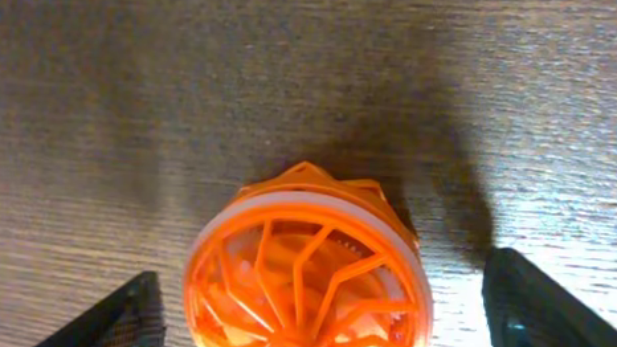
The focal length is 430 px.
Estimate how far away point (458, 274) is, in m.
0.104
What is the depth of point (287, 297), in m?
0.082
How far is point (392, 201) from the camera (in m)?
0.102
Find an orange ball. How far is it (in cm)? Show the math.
Location: (306, 285)
Edge pixels: (186, 269), (421, 269)
Size in pixels = 421 − 186 = 235 px
Real size ≈ 4.8 cm
Distance from the camera = focal length × real size ÷ size in pixels = 430 × 4.8 ÷ 235 = 8.8 cm
